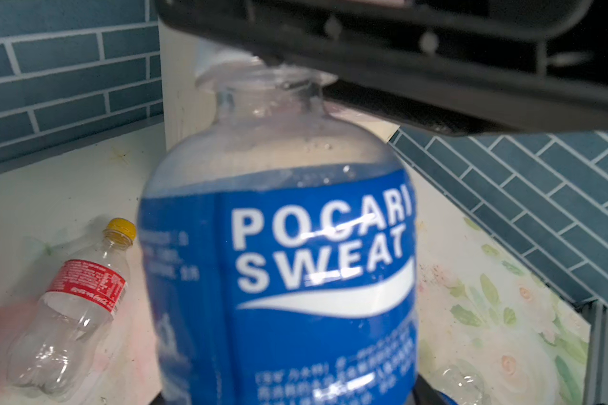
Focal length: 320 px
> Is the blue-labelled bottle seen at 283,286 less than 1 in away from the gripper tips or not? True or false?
false
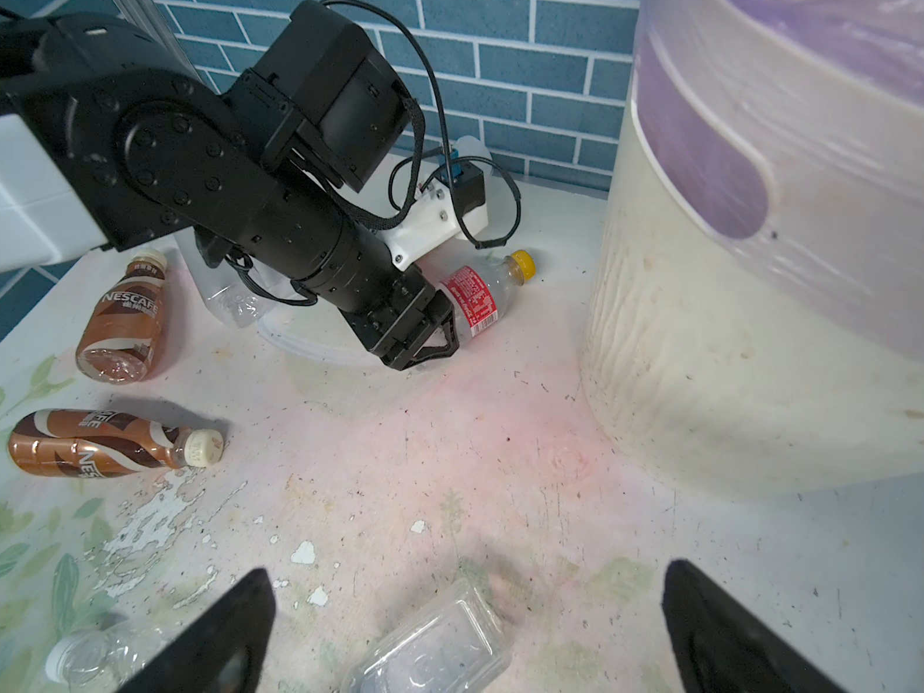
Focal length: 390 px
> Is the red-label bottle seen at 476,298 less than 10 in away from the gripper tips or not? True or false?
false
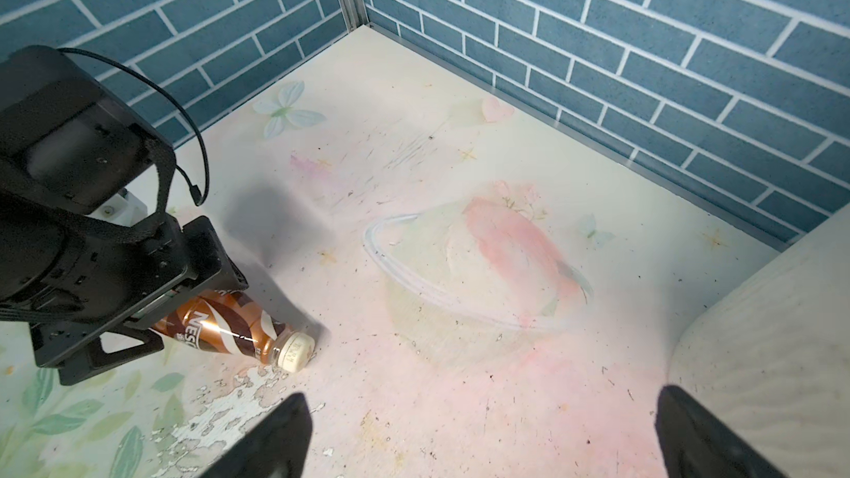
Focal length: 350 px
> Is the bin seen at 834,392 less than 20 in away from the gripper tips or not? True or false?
true
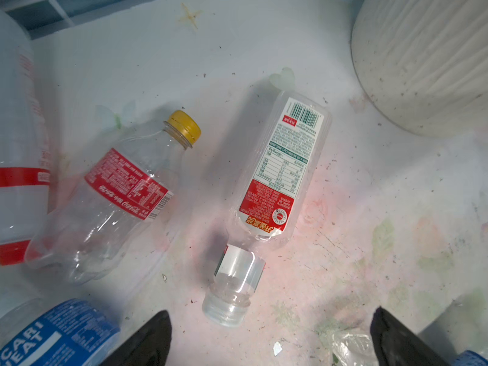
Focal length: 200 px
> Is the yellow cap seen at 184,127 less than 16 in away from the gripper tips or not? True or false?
true
